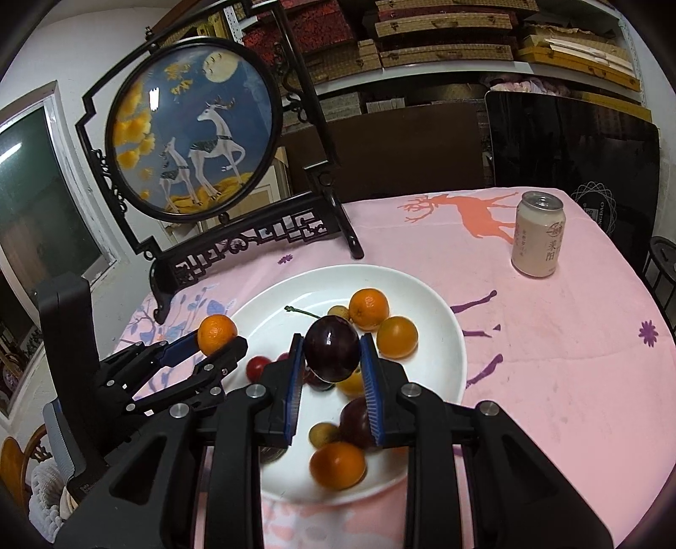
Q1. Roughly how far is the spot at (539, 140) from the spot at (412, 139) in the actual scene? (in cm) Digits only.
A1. 50.9

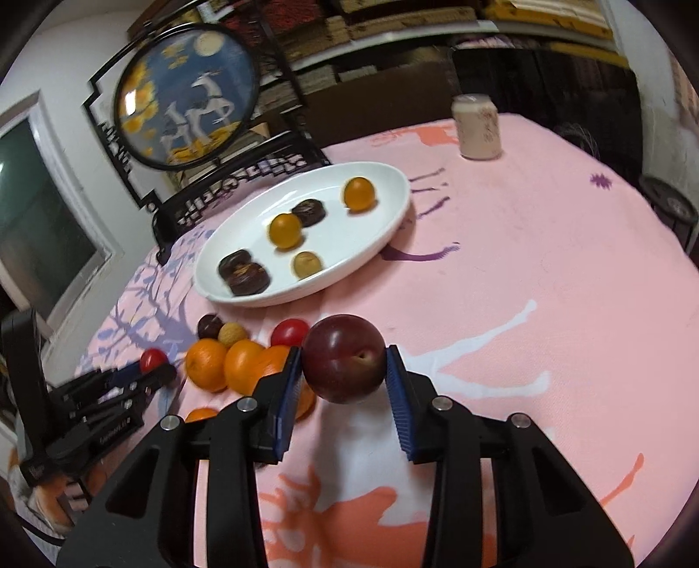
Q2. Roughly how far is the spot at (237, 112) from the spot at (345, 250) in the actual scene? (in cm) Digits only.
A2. 37.8

